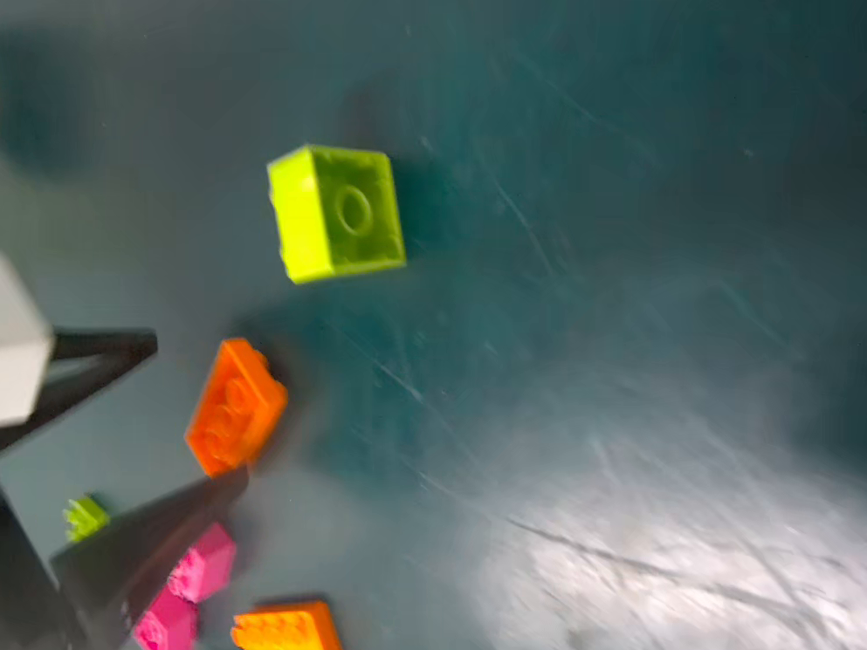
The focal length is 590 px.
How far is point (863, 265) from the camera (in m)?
0.115
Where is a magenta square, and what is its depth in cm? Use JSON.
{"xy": [199, 577], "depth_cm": 28.9}
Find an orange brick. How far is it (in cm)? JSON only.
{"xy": [286, 639], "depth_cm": 26.2}
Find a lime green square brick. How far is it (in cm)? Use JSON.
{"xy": [333, 188], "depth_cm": 16.7}
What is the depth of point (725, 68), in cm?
12.4
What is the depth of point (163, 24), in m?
0.254
